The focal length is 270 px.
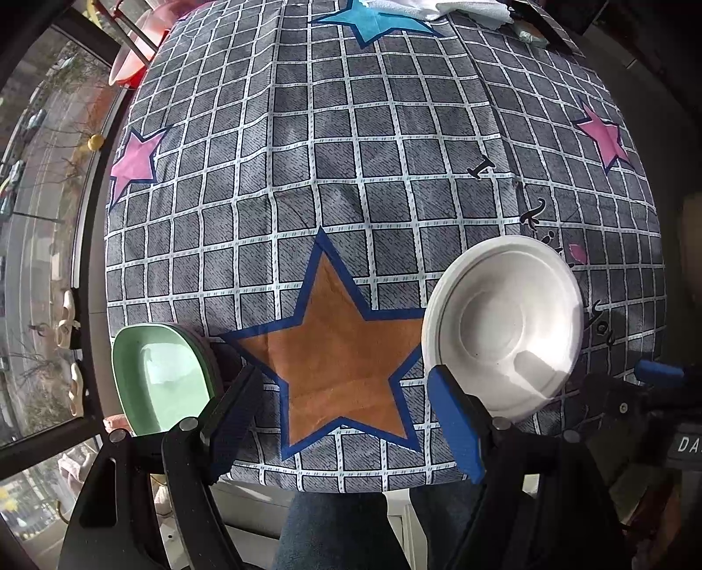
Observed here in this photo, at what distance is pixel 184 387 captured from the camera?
0.246 metres

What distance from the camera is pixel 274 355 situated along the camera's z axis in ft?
0.782

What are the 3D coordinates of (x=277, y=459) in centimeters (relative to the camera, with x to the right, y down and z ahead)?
(-7.3, 17.4, 23.8)

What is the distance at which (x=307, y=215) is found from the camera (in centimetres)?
23.7

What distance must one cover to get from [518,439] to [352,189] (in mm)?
226

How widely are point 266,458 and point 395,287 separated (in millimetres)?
222

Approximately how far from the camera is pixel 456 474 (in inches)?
8.48

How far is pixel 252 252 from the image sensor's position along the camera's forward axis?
0.800 feet

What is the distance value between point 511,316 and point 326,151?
8.95 inches

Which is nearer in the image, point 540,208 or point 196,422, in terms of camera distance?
point 196,422

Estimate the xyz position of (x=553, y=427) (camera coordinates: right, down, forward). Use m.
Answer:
(0.233, 0.149, 0.208)

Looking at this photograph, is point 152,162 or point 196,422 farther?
point 152,162

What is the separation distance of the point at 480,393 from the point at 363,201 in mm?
193

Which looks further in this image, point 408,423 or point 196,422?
point 408,423

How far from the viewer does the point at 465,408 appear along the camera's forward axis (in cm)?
8.4

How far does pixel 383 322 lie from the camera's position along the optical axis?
230 mm

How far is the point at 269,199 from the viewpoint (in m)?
0.238

